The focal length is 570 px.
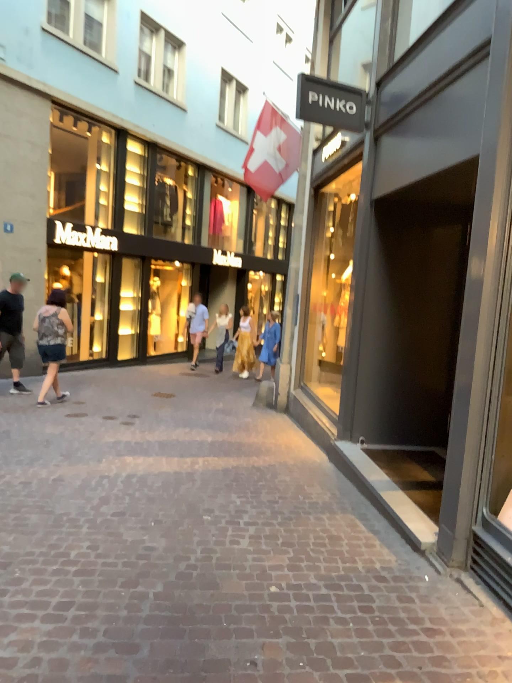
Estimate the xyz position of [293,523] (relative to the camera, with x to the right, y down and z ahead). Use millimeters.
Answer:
(245, 1206, 3648)

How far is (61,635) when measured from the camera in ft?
7.43

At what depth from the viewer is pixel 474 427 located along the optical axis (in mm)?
3002

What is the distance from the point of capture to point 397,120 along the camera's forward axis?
451 centimetres

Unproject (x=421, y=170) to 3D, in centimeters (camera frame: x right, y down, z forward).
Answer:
(117, -115, 401)

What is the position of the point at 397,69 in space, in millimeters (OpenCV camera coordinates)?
(1139, -2116, 4570)

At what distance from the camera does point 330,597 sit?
105 inches

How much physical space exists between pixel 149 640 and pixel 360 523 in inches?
72.0

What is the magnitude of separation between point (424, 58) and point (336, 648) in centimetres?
368

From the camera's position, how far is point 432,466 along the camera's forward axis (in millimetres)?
4578

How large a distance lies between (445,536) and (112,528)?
1925 millimetres

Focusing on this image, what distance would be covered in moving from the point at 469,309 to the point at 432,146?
54.7 inches

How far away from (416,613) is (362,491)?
5.98ft

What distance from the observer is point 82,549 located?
308 centimetres

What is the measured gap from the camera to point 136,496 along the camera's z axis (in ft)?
13.2

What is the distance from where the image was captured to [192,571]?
2.89 m

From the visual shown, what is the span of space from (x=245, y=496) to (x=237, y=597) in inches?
60.1

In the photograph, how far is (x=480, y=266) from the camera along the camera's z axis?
2920mm
